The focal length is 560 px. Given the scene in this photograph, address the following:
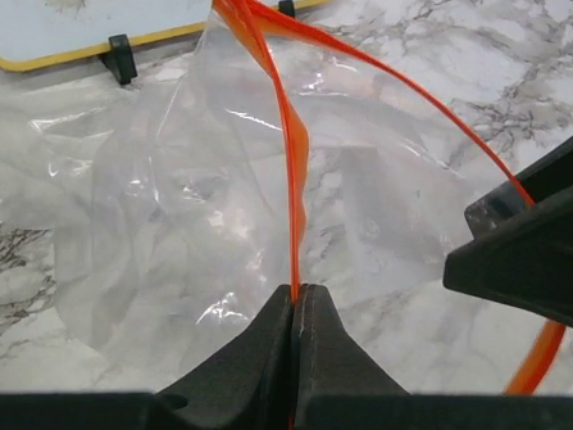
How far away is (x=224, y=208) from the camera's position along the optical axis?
0.410m

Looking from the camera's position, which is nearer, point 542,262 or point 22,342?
point 542,262

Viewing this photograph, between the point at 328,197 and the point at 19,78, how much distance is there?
0.243 meters

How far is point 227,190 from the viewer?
1.360 ft

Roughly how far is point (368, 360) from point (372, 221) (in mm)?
360

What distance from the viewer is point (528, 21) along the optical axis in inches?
24.25

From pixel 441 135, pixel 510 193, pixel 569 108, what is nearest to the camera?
pixel 510 193

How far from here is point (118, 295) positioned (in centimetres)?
37.0

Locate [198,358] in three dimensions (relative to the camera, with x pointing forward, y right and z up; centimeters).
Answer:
(36.7, -5.7, -9.4)

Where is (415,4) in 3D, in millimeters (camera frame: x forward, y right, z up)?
(573, 135, 219)

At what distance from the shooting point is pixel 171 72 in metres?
0.454

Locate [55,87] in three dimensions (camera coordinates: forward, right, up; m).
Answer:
(0.421, -0.168, 0.093)

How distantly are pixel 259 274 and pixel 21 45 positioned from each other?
0.223 meters

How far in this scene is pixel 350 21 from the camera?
53.5 centimetres

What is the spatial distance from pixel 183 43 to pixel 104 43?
0.075m

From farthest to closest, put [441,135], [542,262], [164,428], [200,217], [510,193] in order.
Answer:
1. [441,135]
2. [200,217]
3. [510,193]
4. [542,262]
5. [164,428]

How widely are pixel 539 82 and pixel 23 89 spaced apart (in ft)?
1.606

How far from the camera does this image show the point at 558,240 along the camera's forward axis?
154 millimetres

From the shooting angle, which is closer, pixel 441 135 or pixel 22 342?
pixel 22 342

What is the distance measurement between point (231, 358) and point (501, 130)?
50.4cm

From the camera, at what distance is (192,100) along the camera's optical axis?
443 millimetres

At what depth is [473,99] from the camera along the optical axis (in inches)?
21.16

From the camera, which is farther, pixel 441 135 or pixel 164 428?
pixel 441 135
